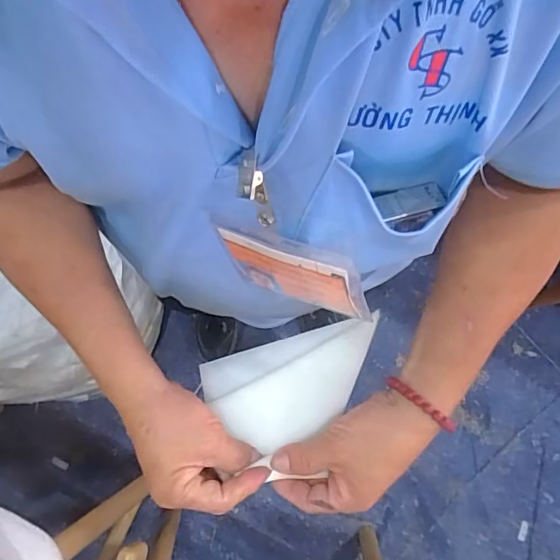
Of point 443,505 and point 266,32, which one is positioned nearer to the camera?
point 266,32

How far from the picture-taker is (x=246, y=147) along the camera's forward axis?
0.843ft

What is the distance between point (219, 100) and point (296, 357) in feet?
0.854

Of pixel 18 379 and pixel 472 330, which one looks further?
pixel 18 379

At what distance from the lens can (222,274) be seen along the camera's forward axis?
371 mm

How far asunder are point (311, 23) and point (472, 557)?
1391mm

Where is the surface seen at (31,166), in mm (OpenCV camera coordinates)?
(-185, -85, 390)

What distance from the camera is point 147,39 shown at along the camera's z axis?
0.197m

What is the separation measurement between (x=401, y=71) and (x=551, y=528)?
141.4 centimetres

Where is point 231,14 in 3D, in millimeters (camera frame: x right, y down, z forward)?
(-19, -104, 205)

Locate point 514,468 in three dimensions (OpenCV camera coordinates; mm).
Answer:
(584, 470, 1298)

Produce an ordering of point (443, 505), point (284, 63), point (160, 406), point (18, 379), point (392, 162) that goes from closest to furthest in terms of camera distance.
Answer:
point (284, 63), point (392, 162), point (160, 406), point (18, 379), point (443, 505)

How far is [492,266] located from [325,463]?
7.50 inches

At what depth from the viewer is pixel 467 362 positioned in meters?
0.384

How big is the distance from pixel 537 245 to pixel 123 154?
286mm

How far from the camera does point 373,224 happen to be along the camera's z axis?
0.290m

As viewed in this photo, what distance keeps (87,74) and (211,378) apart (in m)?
0.282

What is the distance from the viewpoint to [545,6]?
0.684ft

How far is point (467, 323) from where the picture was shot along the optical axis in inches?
15.14

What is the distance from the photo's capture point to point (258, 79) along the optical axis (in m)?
0.237

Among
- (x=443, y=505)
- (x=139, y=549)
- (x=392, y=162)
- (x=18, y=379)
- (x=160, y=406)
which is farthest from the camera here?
(x=443, y=505)

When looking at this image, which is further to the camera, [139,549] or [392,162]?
[139,549]

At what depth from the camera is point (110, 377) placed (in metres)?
0.387
